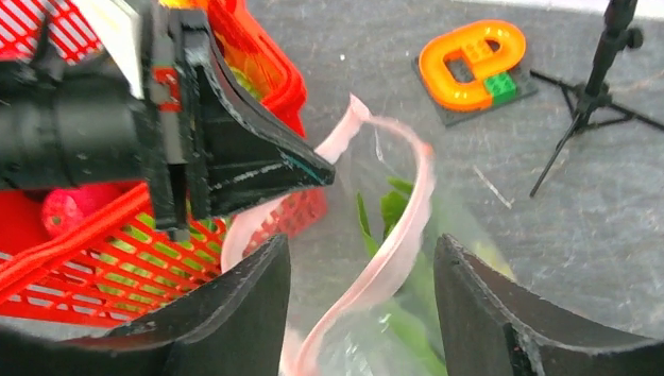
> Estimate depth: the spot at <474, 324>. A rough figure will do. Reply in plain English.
Estimated at 9 centimeters.
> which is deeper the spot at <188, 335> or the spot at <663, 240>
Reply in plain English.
The spot at <663, 240> is further.
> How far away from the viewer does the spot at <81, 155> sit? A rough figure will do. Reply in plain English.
About 21 centimeters from the camera.
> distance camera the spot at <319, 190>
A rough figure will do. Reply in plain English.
Approximately 53 centimeters.
